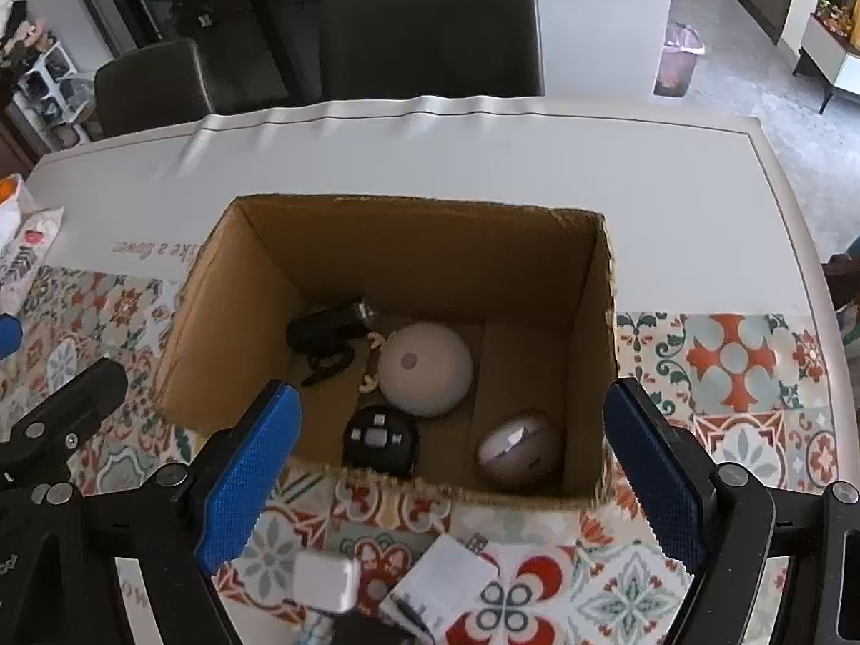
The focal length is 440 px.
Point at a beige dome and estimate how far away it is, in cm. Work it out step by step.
Location: (427, 370)
Edges: (376, 365), (473, 374)
Size in pixels = sqrt((473 - 376)^2 + (374 - 365)^2) = 97 px
Physical size: about 7.1 cm
Distance = focal length * physical size / size in pixels = 440 * 7.1 / 97 = 32.2 cm
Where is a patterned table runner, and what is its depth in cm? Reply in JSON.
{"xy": [745, 368], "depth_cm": 30.8}
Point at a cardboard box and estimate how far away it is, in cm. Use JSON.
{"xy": [417, 232], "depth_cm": 25.9}
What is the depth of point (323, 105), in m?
0.56
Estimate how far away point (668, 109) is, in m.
0.49
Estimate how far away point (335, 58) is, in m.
0.68
